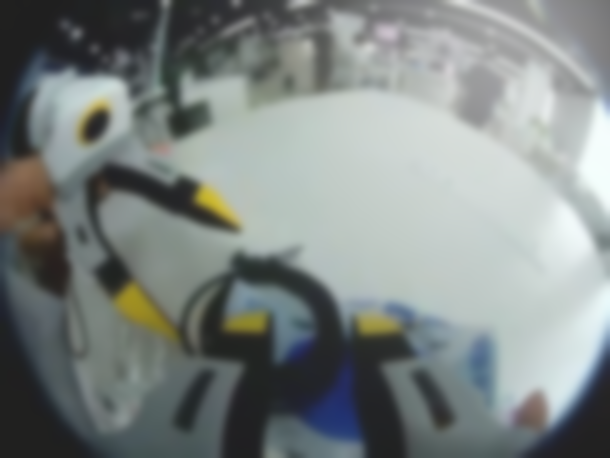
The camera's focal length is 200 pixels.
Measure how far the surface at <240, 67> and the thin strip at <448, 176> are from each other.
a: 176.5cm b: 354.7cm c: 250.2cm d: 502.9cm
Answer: d
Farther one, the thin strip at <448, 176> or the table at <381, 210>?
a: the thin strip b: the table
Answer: a
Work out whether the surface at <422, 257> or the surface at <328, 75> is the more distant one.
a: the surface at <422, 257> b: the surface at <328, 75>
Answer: b
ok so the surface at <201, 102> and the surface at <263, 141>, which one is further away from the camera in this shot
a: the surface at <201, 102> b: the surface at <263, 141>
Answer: a
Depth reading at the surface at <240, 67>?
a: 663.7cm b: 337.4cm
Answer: b
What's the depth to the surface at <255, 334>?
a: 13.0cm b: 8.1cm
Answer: b
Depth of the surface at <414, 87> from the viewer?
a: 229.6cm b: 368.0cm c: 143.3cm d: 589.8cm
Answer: c
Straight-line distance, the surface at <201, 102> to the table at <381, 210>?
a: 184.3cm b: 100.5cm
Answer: a
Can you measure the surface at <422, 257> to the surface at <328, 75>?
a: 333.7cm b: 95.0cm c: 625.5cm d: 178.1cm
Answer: a
